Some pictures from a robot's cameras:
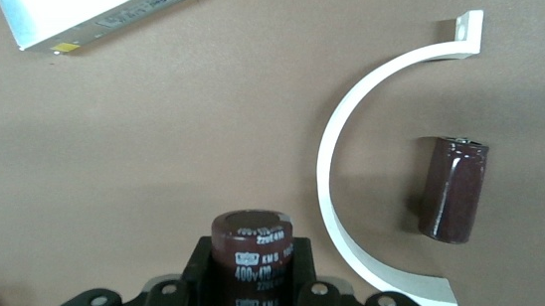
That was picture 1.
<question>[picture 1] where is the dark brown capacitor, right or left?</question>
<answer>right</answer>
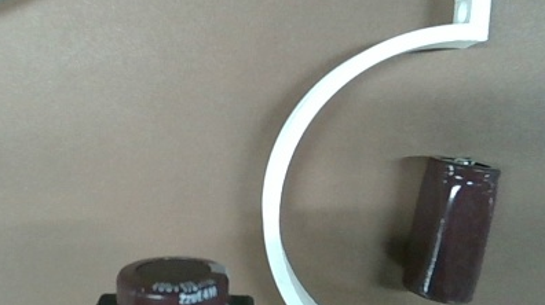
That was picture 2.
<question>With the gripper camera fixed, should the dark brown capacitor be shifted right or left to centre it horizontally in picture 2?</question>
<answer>left</answer>
